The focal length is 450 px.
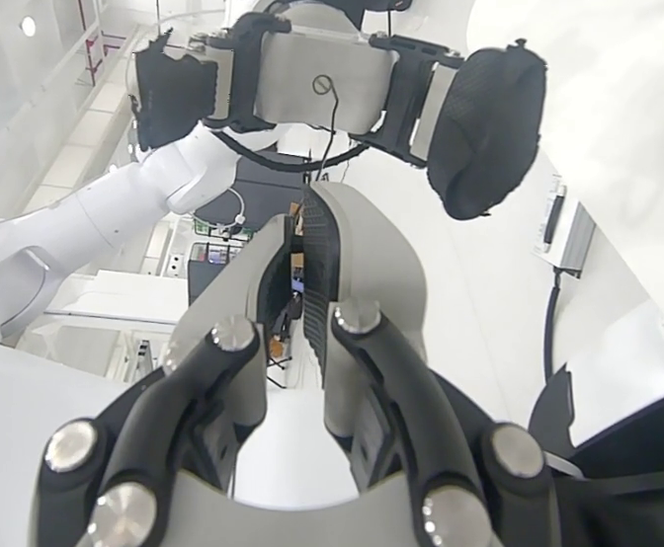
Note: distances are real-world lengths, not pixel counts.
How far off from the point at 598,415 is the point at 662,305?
1.798ft

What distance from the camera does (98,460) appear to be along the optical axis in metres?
0.070

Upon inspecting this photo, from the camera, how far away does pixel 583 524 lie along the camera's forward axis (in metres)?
0.663

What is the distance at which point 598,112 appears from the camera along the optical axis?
363mm

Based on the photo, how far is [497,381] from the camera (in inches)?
65.07

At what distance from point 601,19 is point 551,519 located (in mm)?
430

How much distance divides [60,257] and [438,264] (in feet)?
6.033

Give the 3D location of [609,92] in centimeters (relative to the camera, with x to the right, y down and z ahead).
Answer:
(22.1, -14.9, 35.4)

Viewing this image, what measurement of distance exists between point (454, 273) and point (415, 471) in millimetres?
1998

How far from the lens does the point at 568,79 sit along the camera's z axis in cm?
39.6

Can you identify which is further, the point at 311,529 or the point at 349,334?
the point at 349,334

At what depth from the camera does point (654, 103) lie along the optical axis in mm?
317

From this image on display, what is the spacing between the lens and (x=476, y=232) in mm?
1828

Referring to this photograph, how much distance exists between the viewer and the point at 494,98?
0.156 m

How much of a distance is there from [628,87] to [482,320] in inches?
58.79

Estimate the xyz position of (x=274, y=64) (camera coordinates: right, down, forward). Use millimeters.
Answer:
(-27, -96, 188)

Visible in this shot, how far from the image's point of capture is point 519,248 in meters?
1.560

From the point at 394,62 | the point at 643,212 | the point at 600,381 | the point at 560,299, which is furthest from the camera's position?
the point at 560,299

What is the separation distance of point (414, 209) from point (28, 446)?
2.268 meters

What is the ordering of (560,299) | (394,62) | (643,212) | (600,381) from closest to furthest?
(394,62), (643,212), (600,381), (560,299)

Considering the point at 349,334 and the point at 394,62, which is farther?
the point at 394,62

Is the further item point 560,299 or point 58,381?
point 560,299

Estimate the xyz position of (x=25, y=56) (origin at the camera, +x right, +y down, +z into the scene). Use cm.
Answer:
(-429.0, -302.9, 540.4)
